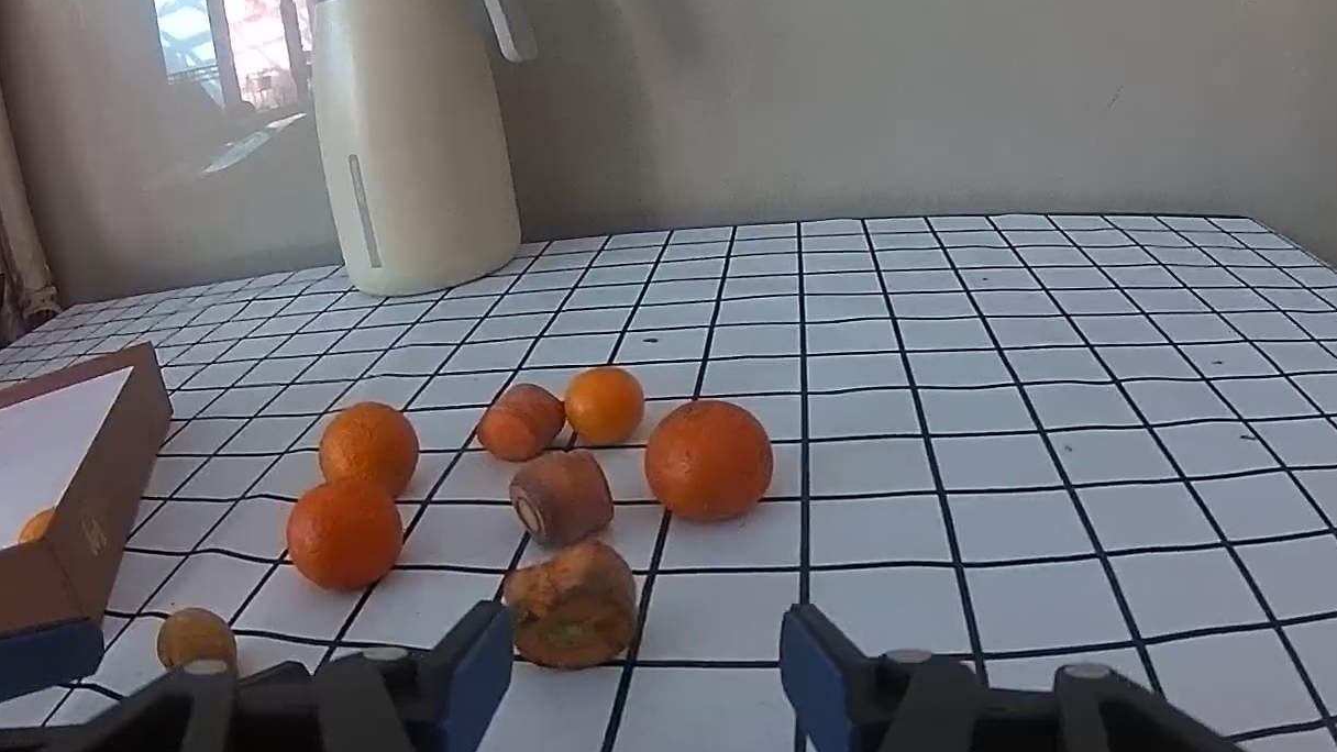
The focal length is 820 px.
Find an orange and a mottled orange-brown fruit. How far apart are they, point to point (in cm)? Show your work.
Orange: pixel (346, 535), depth ≈ 25.3 cm
Mottled orange-brown fruit: pixel (707, 461), depth ≈ 26.4 cm
Difference across the image ≈ 12.0 cm
Depth difference = 26.4 - 25.3 = 1.1 cm
Total distance = √(difference across the image² + depth difference²) = √(12.0² + 1.1²) = 12.1 cm
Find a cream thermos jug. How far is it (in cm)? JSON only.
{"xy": [413, 148], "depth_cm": 50.9}
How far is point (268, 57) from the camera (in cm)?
62.6
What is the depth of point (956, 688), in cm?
8.5
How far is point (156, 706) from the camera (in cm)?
7.5
